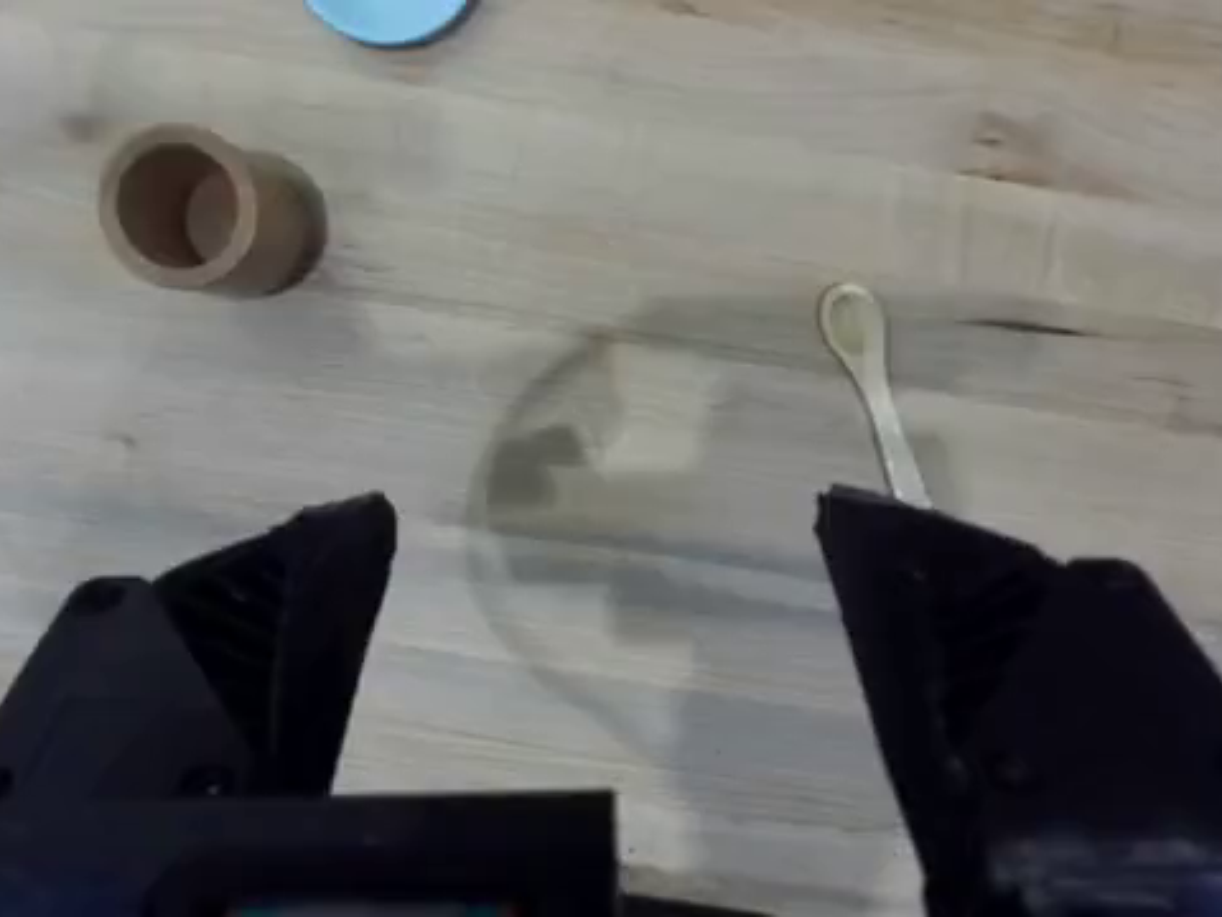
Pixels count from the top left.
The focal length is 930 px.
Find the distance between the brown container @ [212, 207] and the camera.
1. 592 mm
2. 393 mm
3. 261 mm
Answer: 2. 393 mm
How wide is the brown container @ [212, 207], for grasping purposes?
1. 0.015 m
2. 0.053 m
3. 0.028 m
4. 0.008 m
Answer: 2. 0.053 m
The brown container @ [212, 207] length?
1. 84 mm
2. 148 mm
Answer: 1. 84 mm
